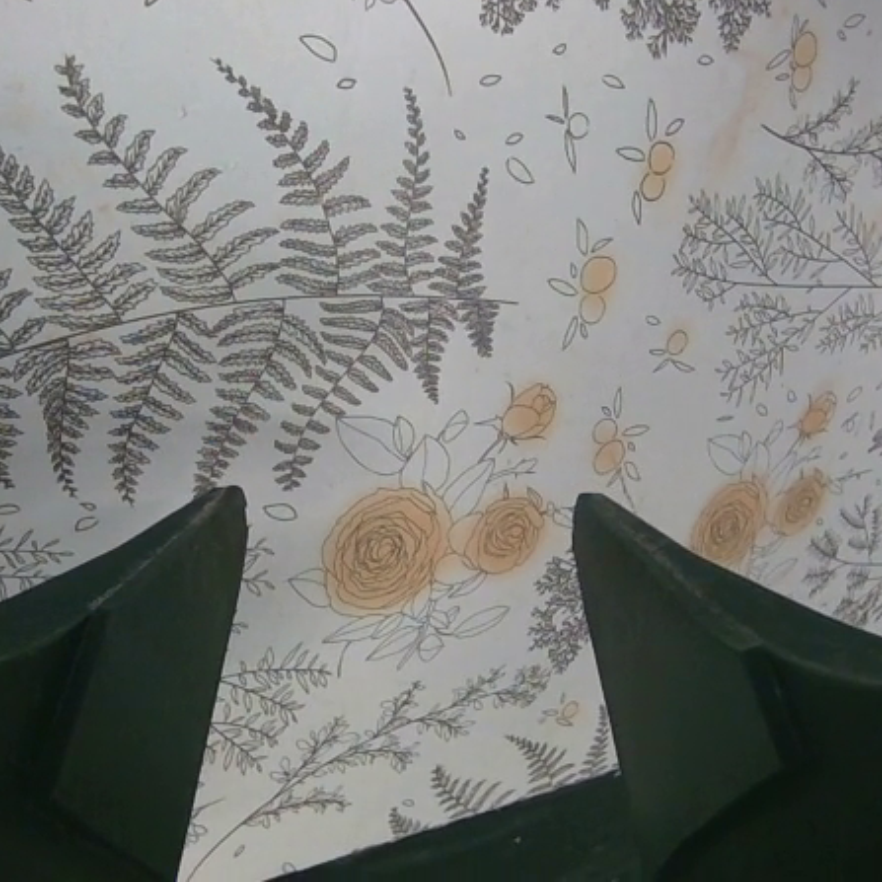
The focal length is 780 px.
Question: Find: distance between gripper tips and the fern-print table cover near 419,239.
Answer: 0.073 meters

